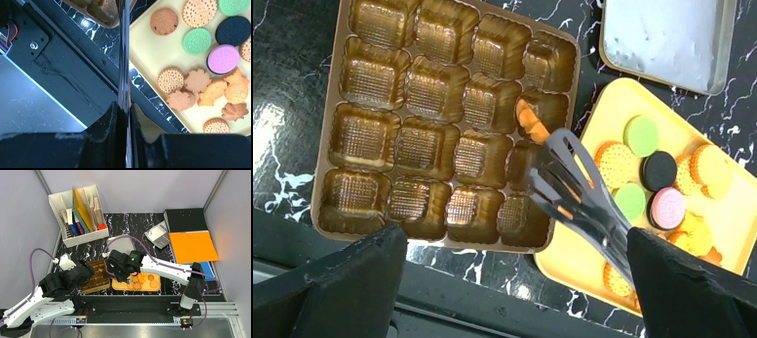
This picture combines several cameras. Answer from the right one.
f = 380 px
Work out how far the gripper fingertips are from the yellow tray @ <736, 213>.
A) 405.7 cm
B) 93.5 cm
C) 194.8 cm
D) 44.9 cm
D
